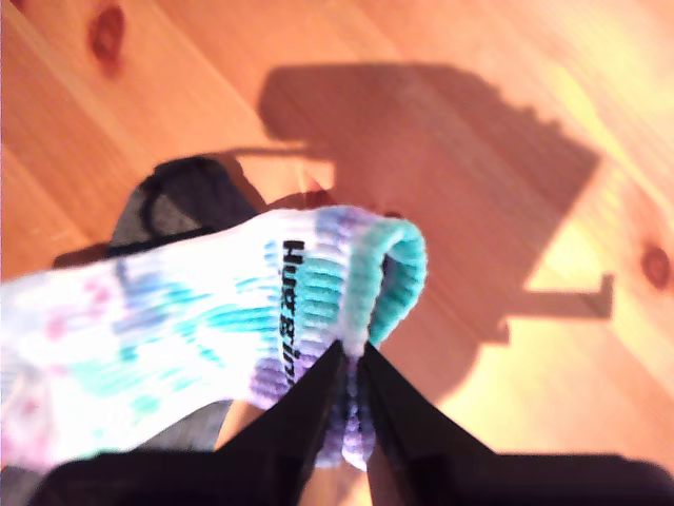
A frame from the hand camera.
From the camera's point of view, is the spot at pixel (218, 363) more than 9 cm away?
yes
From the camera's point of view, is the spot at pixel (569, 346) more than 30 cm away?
no
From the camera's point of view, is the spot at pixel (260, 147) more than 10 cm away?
yes
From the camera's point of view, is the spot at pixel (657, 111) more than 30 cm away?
no
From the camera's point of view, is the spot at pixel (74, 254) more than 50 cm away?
no
